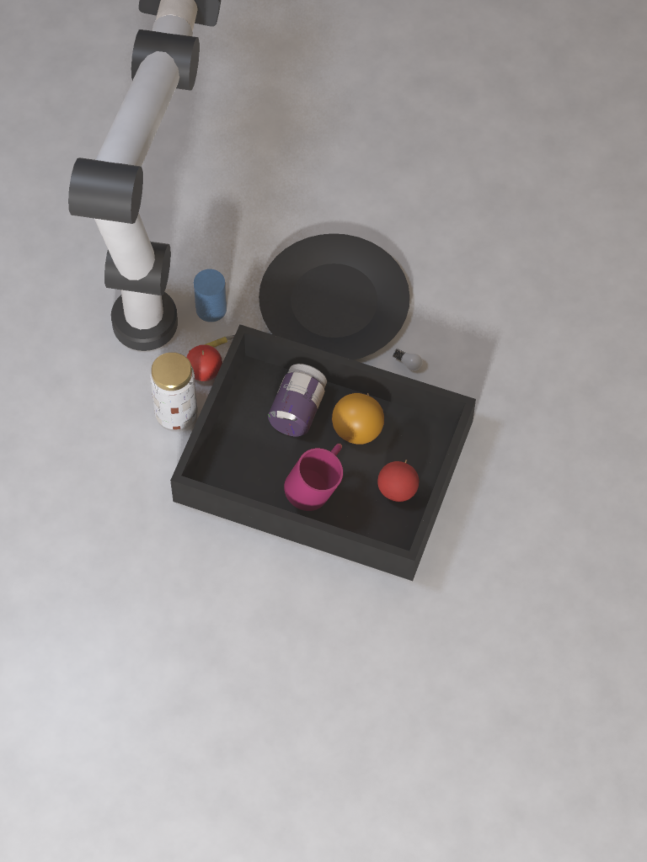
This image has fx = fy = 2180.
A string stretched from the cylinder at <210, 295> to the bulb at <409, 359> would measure 0.3 m.
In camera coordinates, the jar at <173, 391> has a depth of 3.4 m.
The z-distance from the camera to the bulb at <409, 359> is 3.5 m.
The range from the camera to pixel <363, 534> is 3.4 m.
